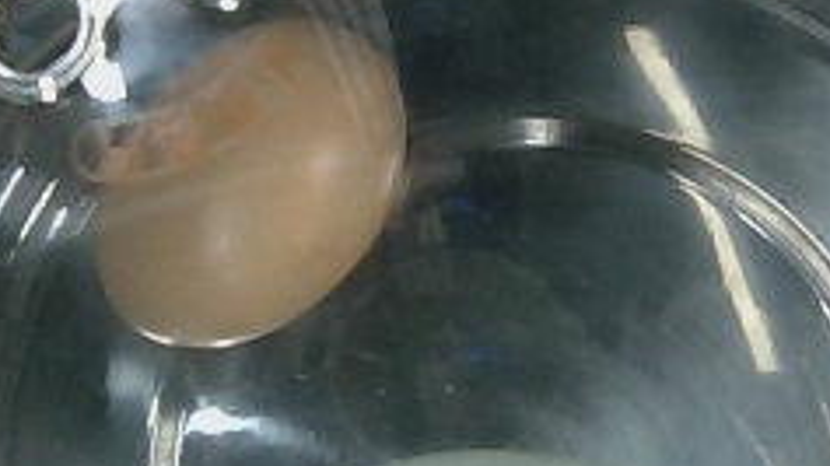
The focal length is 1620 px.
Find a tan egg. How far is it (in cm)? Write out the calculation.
Position in the image: (253, 187)
Edge pixels: (101, 287), (397, 86)
Apparent size = sqrt((397 - 101)^2 + (287 - 86)^2) = 358 px
Actual size: about 5.7 cm
Distance from the camera = focal length * actual size / apparent size = 1620 * 5.7 / 358 = 25.8 cm
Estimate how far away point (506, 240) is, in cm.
27.8
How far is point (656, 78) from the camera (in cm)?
26.3
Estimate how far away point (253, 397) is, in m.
0.280
